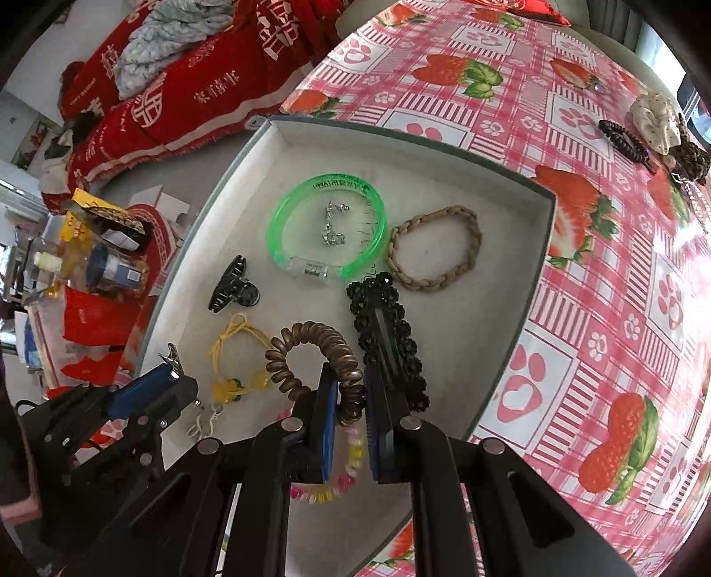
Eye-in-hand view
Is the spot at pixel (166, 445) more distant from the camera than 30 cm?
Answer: no
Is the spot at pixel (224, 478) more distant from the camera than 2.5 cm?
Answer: yes
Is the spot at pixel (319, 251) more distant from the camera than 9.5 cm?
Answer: yes
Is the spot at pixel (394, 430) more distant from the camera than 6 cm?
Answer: yes
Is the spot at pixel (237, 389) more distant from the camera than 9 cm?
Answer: yes
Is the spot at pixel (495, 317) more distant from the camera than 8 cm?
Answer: yes
